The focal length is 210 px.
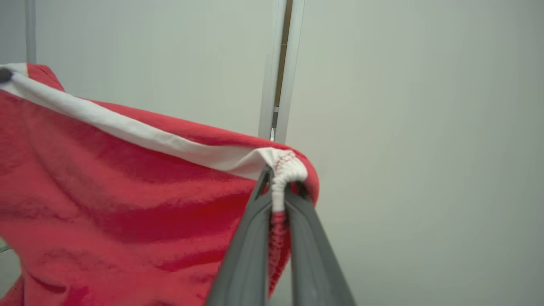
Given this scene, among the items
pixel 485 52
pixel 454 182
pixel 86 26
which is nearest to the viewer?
pixel 485 52

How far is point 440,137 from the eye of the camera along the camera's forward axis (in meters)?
0.45

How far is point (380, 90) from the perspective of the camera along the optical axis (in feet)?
1.47

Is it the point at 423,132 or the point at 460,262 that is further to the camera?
the point at 460,262

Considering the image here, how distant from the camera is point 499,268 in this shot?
0.55m

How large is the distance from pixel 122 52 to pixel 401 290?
1.03 metres

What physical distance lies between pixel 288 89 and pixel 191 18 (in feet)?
0.98

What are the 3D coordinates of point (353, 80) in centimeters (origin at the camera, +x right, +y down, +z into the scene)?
(17.7, -15.5, 45.3)

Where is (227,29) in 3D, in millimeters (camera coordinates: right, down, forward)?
(-104, -292, 494)

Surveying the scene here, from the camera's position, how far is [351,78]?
45.3cm

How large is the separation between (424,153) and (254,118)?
393mm

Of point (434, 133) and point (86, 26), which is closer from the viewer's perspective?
point (434, 133)

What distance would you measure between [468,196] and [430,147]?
17.0cm

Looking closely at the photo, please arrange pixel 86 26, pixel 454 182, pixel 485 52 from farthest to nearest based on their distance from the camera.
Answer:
pixel 86 26
pixel 454 182
pixel 485 52

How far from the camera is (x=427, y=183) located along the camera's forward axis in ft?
1.60

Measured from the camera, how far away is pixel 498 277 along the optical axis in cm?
55.0

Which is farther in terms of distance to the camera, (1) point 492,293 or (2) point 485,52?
(1) point 492,293

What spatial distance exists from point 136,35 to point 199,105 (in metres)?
0.25

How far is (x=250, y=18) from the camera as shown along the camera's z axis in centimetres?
48.1

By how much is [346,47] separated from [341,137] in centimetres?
19.2

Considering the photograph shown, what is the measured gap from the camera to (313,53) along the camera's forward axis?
0.46 metres

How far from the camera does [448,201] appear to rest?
1.647 ft

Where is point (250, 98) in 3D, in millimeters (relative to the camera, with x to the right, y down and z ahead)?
(-51, -129, 506)
